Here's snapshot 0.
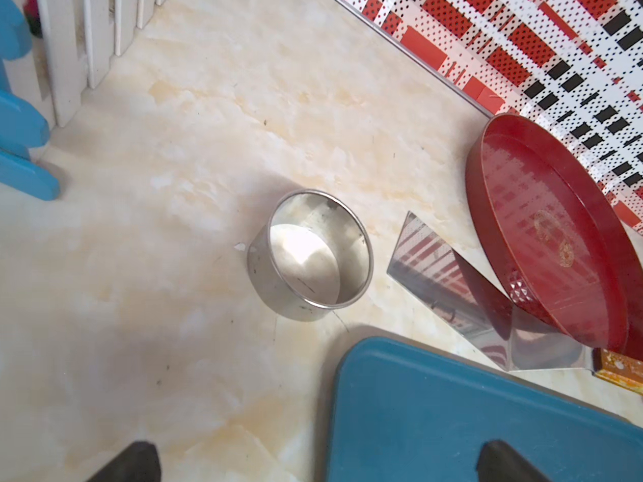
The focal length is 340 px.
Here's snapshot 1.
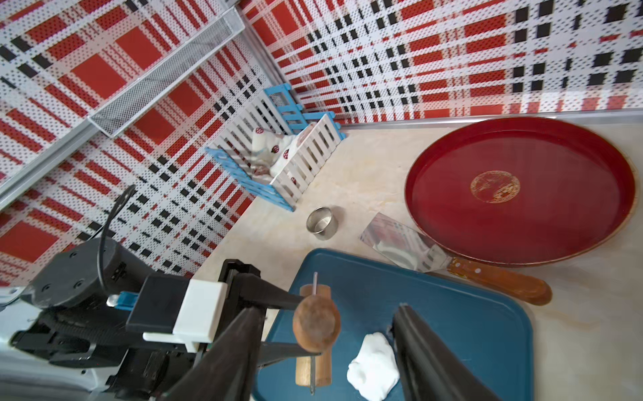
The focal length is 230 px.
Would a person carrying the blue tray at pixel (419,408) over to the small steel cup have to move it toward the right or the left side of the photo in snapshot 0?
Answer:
left
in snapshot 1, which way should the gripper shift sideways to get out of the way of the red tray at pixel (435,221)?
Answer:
left
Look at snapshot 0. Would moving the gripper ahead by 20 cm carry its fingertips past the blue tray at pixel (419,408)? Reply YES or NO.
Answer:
YES
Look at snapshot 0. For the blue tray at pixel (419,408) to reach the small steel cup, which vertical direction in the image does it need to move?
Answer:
up
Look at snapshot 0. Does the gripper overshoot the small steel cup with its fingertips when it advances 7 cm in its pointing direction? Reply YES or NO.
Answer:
NO
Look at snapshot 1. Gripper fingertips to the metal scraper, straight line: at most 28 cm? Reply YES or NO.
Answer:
NO
